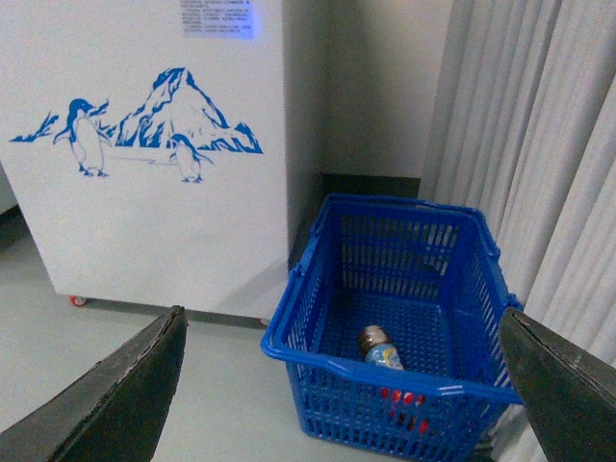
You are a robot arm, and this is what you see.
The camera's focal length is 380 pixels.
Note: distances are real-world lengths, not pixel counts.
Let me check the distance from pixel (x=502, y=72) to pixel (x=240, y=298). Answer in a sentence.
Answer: Pixel (x=502, y=72) and pixel (x=240, y=298) sit about 61.1 cm from each other.
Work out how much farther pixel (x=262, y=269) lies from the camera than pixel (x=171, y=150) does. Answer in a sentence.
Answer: Taking pixel (x=171, y=150) as the reference, pixel (x=262, y=269) is farther away by 10.2 cm.
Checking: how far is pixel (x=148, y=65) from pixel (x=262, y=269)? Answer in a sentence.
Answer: The straight-line distance between pixel (x=148, y=65) and pixel (x=262, y=269) is 37.2 cm.
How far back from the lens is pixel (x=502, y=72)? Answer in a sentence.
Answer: The scene depth at pixel (x=502, y=72) is 63.0 cm.
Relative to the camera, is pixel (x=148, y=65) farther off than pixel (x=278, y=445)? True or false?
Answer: false
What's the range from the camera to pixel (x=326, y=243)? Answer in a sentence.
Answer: The camera is separated from pixel (x=326, y=243) by 77.0 cm.
